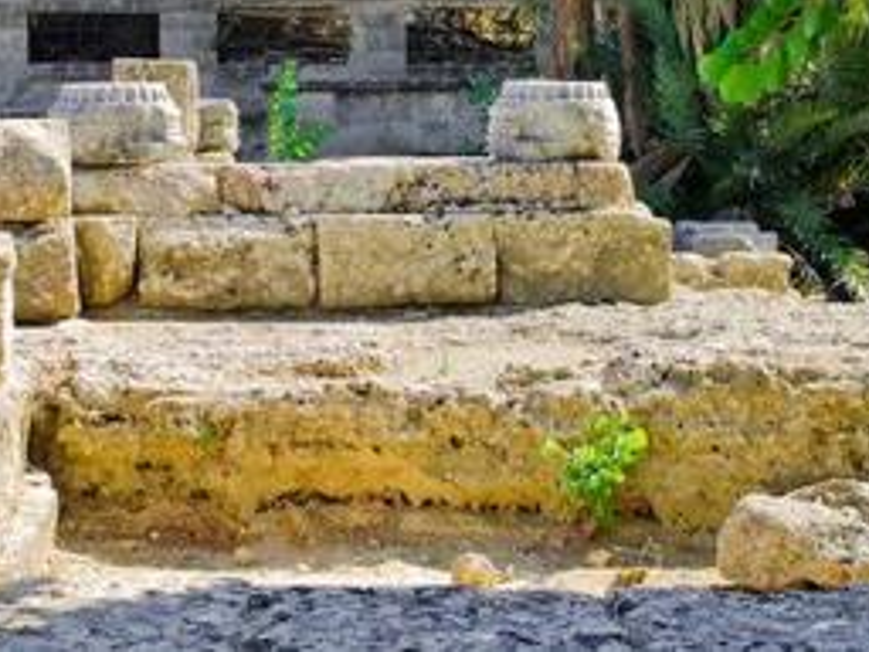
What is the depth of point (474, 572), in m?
6.500
